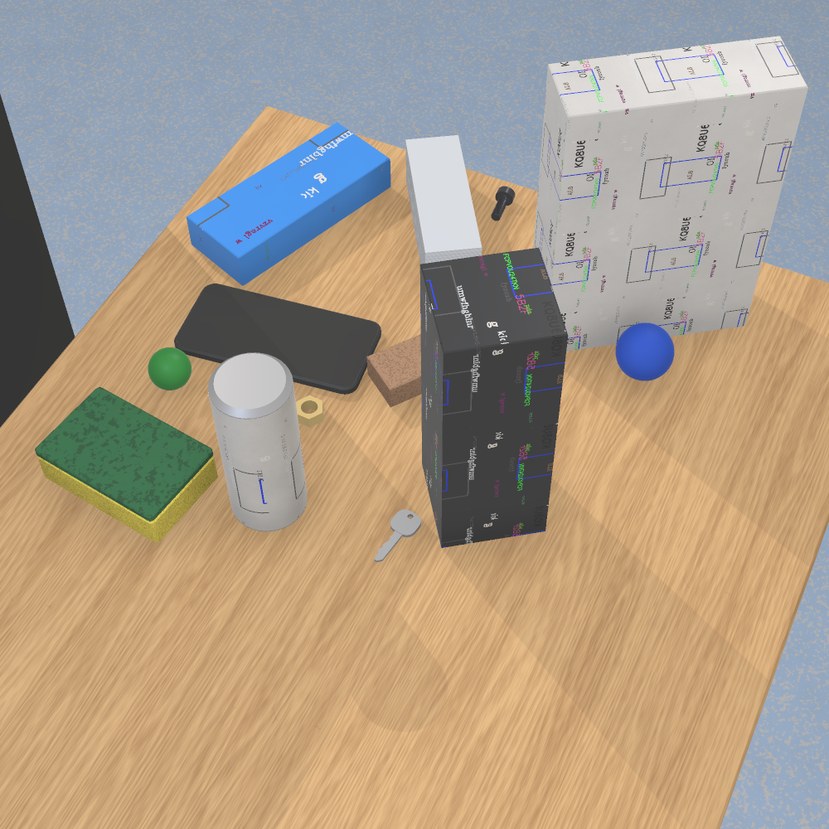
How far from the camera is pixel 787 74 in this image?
2.932ft

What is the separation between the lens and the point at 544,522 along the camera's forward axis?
94.4 centimetres

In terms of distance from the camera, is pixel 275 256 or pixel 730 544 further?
pixel 275 256

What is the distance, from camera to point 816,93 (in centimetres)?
266.8

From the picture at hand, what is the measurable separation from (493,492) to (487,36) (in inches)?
80.64

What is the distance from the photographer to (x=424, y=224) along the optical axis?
1073mm

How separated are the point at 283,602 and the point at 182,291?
297mm

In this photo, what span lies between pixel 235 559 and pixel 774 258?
1676 mm

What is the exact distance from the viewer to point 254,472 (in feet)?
2.94

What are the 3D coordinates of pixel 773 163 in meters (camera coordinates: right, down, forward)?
(0.241, -0.168, 0.934)

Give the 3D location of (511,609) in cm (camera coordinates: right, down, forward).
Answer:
(6.3, 12.8, 91.7)

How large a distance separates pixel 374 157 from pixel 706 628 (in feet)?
1.56

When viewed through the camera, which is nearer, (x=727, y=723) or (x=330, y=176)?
(x=727, y=723)

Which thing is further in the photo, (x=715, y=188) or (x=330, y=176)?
(x=330, y=176)

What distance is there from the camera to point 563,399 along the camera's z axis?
40.35 inches

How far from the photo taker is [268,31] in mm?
2803

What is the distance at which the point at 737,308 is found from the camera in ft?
3.44
